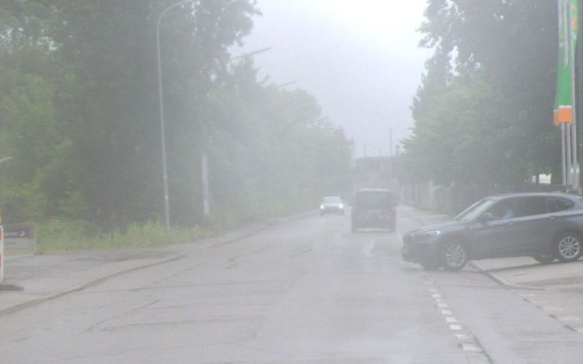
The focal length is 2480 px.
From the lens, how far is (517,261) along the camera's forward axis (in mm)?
54197

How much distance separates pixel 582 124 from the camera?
2753 inches

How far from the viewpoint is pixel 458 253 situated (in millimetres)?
53811

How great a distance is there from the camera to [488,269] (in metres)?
54.0

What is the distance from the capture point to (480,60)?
7262 centimetres

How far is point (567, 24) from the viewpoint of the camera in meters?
72.0

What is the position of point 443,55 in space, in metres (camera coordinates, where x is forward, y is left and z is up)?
(72.66, -4.46, 3.70)

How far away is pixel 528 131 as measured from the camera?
76.0 metres

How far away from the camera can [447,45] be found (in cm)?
7287

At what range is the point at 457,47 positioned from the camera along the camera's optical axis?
75.5 meters
